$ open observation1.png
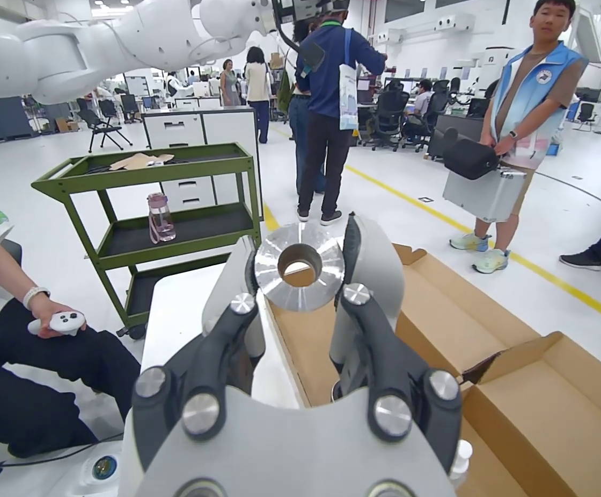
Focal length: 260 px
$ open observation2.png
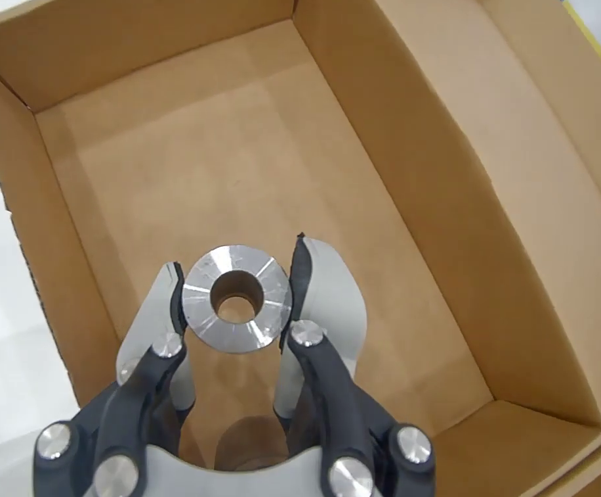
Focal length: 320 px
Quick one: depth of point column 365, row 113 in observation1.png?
13.2 feet
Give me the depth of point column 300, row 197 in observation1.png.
6.8 feet
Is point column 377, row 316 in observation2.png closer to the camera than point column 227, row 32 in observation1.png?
Yep
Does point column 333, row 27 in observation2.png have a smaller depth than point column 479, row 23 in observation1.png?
Yep
